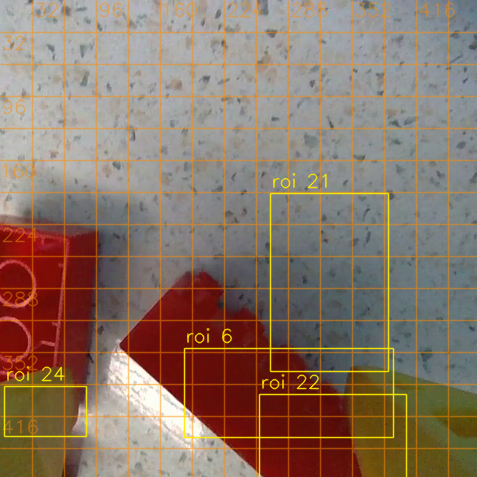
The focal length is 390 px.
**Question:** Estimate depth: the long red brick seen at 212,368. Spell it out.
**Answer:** nine centimetres

